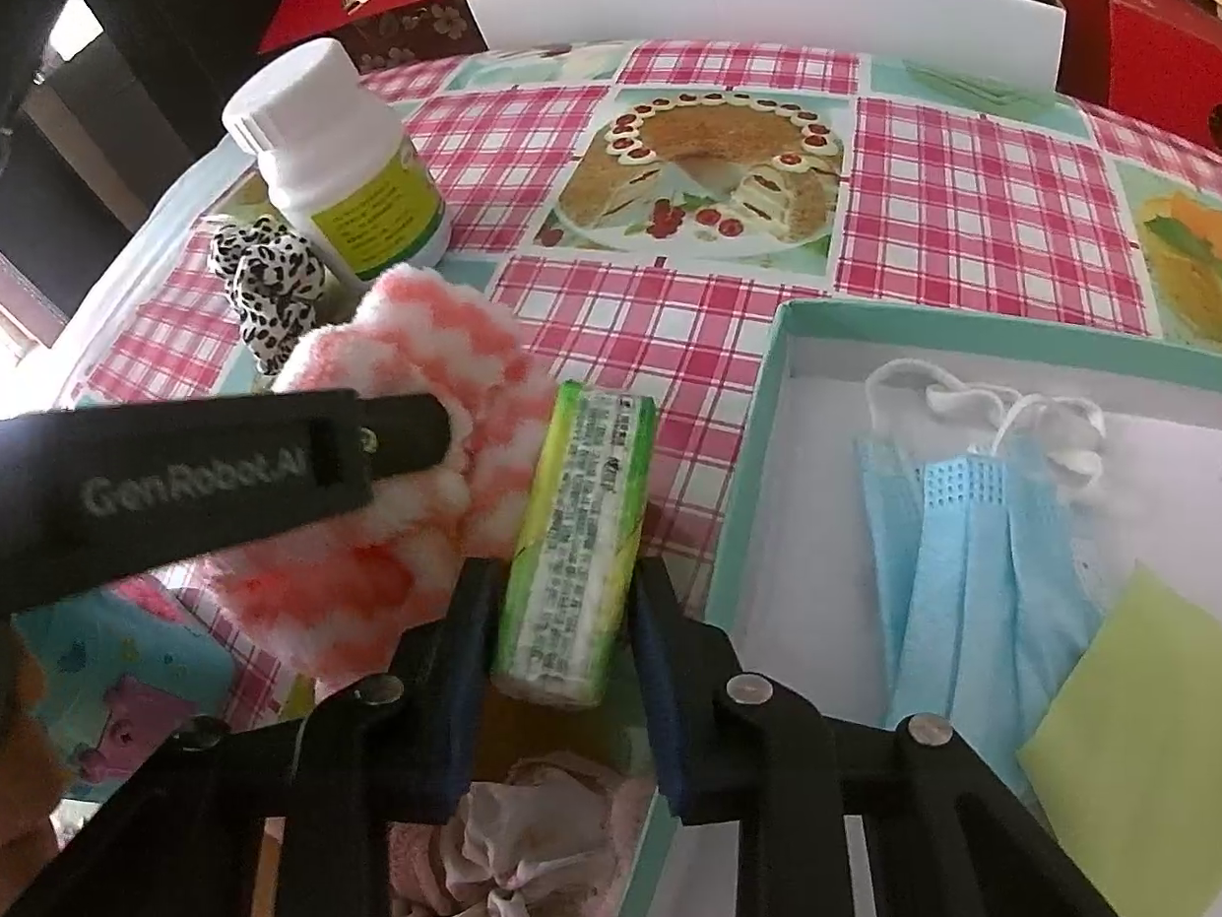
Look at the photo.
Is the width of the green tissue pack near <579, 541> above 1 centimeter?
yep
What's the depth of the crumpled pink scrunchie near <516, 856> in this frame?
9.8 centimeters
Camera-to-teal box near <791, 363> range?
15.2 centimeters
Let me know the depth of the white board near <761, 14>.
28.6 centimeters
